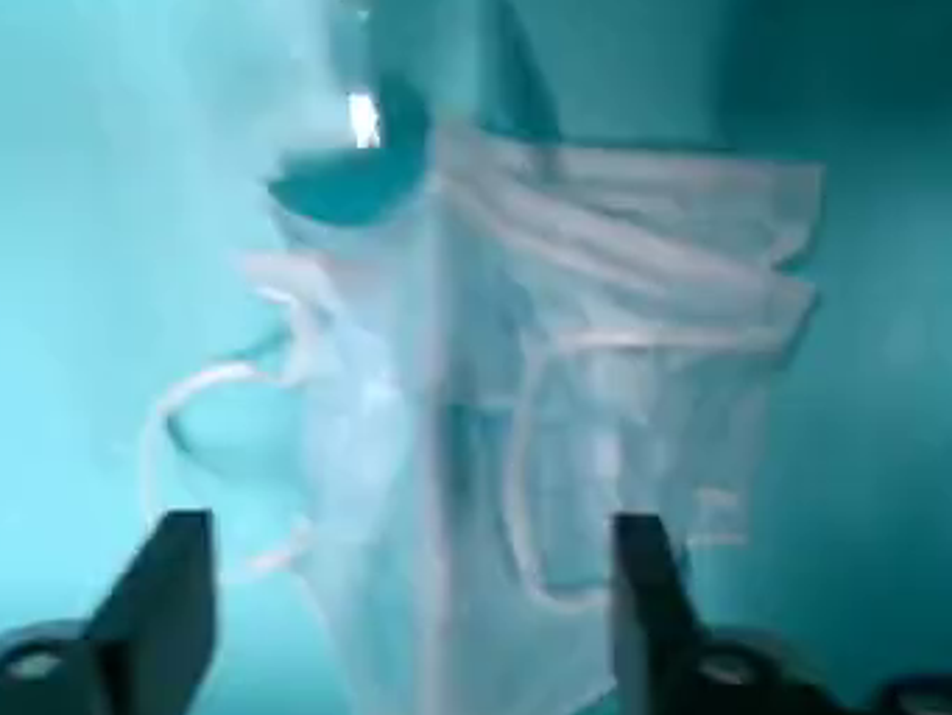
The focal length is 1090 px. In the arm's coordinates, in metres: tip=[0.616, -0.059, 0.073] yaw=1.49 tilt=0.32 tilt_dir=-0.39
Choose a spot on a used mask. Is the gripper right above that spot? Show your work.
Used mask: at (509, 414)
Spot straight below the gripper: (452, 400)
Error right in the picture ≈ 0.010 m
Error up in the picture ≈ -0.007 m
Picture right, in the arm's axes = (cos(yaw), sin(yaw)) = (cos(1.49), sin(1.49)) = (0.081, 0.997)
Picture up, in the arm's axes = (-sin(yaw), cos(yaw)) = (-0.997, 0.081)
Move = error right × picture right + error up × picture up = 0.010 × (0.081, 0.997) + (-0.007) × (-0.997, 0.081) = (0.008, 0.009) m
New position = tip + move = (0.616, -0.059) + (0.008, 0.009) = (0.624, -0.050) m
Length of the move = √(0.008² + 0.009²) = 0.012 m
Lined up (within 0.02 m)? 0.012 < 0.02, so yes
